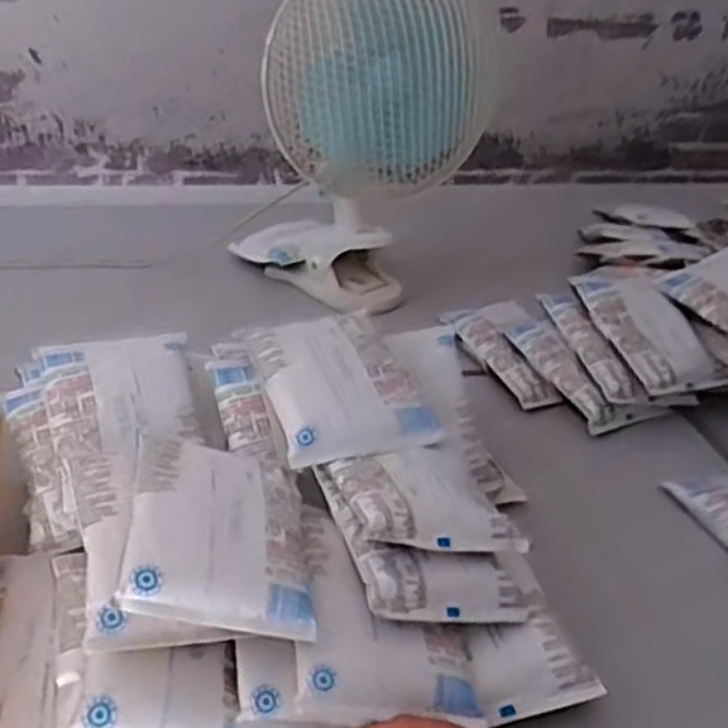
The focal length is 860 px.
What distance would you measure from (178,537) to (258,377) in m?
0.15

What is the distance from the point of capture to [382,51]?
0.71m

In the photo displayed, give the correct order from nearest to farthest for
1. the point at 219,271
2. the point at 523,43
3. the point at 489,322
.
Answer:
the point at 489,322 → the point at 219,271 → the point at 523,43

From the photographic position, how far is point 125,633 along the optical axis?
0.40 meters

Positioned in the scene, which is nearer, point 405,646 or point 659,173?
point 405,646

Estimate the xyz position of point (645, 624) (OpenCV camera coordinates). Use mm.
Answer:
(230, 214, 729)

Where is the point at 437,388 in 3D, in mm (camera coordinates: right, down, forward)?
(51, 17, 603)

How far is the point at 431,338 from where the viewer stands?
2.045 feet

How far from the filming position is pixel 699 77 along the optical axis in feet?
4.81

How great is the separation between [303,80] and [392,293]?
228 mm

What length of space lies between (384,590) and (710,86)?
132.5 centimetres

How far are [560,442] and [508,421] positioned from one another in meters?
0.05

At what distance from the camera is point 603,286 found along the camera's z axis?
77.5 cm

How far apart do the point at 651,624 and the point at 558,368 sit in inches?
8.69

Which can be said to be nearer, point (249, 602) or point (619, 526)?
point (249, 602)

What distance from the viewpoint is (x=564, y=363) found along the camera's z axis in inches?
29.27

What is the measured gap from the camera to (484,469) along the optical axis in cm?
58.9

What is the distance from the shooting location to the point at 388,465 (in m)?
0.50

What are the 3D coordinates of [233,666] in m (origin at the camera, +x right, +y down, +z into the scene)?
(-0.066, 0.152, 0.434)

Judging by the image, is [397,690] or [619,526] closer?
[397,690]

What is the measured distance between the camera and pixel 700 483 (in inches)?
26.44

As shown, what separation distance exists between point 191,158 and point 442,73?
0.58 m

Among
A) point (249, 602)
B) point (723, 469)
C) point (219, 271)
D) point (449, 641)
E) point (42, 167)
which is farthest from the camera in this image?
point (42, 167)
